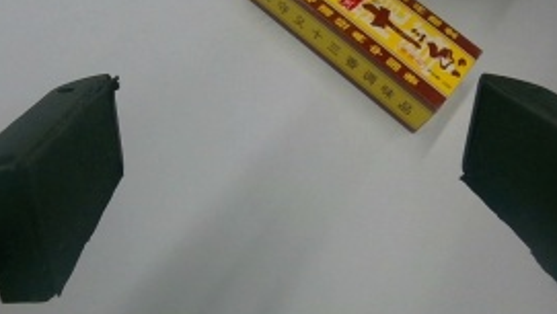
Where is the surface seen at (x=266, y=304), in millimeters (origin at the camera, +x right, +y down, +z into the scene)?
(-5, 56, 173)

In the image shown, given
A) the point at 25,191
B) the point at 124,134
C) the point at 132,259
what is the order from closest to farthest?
the point at 25,191 → the point at 132,259 → the point at 124,134

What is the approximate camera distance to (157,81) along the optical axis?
8.02 inches

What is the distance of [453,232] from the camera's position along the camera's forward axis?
8.29 inches

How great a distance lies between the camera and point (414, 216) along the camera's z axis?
209mm

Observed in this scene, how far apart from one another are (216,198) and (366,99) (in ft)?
0.321

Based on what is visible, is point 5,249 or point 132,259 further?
point 132,259

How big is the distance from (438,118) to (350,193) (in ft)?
0.246

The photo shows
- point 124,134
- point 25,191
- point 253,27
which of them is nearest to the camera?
point 25,191

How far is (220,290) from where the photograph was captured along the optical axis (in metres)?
0.171

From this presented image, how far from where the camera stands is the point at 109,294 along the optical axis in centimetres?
16.0

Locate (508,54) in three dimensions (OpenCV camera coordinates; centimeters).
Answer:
(14.6, -6.6, 28.3)

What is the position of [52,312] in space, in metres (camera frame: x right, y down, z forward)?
(-0.077, 0.053, 0.152)

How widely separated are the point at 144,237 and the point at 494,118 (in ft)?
0.428

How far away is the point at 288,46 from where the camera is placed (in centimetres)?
23.6

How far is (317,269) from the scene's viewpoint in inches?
7.28

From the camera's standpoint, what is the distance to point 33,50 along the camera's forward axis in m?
0.193

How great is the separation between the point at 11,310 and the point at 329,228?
4.79 inches

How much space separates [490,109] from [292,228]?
0.369 ft

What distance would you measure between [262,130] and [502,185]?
0.129 m

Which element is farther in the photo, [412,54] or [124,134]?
[412,54]

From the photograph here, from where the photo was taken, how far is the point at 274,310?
173mm
